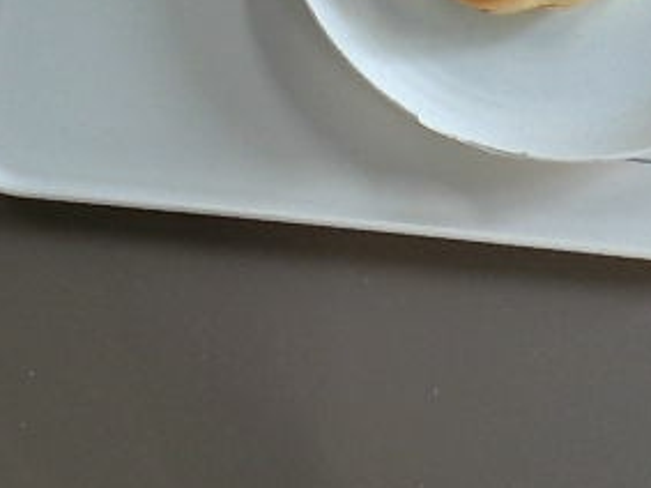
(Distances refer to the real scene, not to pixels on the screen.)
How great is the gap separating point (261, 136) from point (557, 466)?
0.505 feet

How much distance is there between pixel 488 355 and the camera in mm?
368

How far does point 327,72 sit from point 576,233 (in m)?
0.104

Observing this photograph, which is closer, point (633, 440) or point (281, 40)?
point (633, 440)

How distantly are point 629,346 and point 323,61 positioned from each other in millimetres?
146

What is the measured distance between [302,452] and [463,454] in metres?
0.055

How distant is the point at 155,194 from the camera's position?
37.5 centimetres

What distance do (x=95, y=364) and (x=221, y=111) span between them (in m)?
0.100

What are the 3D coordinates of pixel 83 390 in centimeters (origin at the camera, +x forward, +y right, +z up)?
(36.5, -8.4, -5.1)

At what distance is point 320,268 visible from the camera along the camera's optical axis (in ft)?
1.225

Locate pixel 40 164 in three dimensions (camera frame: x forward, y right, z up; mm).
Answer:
(379, -102, 28)

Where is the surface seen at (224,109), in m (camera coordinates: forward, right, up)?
(0.383, -0.036, 0.048)

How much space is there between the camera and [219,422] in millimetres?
363

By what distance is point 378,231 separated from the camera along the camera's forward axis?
37.6cm

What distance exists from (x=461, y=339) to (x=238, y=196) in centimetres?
9.3

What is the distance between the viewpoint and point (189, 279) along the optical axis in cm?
37.2

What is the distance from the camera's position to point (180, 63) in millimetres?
386

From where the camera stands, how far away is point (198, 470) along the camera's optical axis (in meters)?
0.360

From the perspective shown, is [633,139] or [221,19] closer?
[633,139]

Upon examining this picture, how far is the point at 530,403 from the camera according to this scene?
0.365 metres

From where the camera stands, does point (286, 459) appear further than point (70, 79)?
No
